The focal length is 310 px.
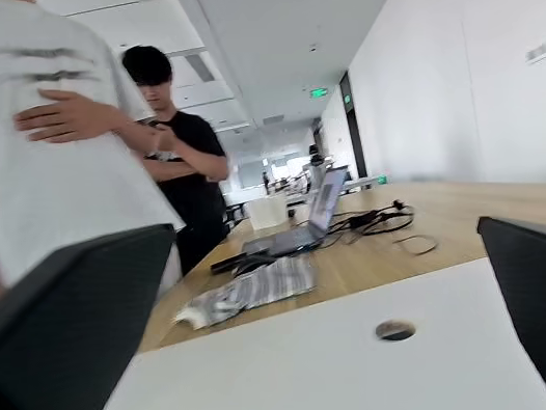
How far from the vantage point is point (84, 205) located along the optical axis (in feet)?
2.200

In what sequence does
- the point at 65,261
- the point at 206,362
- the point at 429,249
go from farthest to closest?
the point at 429,249 → the point at 206,362 → the point at 65,261

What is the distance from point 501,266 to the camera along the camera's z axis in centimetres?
7.5

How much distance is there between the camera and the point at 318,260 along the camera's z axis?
718mm

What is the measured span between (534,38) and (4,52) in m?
2.008

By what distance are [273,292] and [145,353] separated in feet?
0.711

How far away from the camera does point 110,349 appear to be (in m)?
0.066

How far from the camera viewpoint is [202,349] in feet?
1.464

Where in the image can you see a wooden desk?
(448, 218)

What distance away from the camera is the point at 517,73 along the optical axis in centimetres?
157.1

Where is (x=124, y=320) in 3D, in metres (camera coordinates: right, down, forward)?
(-0.032, 0.025, 0.070)

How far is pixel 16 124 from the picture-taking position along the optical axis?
0.621 metres

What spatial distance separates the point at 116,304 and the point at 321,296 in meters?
0.481

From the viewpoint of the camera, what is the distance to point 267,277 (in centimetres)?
63.4

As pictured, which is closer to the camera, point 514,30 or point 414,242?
point 414,242

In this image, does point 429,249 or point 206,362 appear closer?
point 206,362

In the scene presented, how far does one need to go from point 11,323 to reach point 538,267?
0.314ft

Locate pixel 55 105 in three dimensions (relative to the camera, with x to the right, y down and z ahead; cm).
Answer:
(-41.3, -18.9, 65.4)
